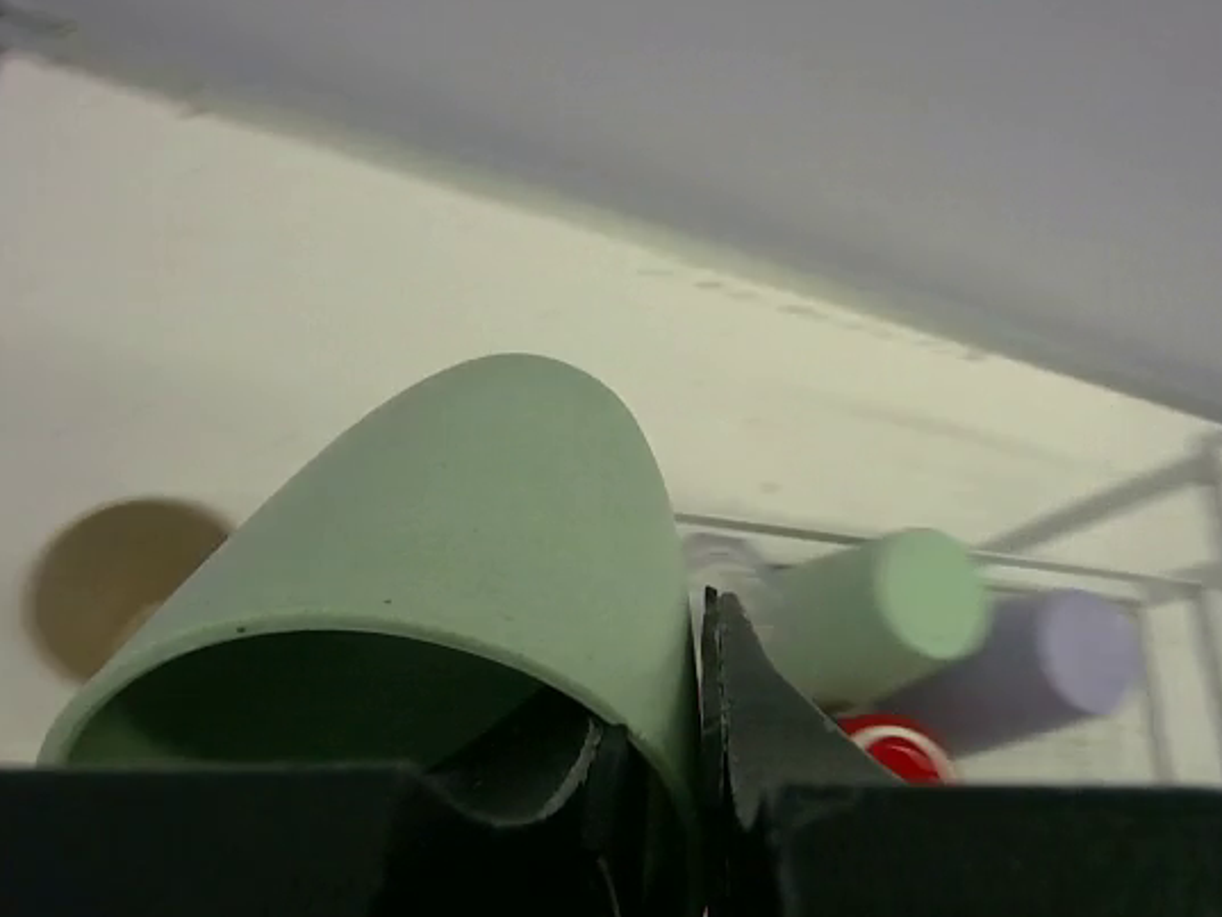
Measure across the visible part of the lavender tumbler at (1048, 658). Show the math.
Real span ≈ 13.8 cm
Edge pixels: (885, 709), (1139, 631)
Span in pixels = √((1139 − 885)² + (709 − 631)²) = 266 px
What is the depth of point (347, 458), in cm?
13.2
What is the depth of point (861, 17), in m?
0.480
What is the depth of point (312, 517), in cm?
11.3
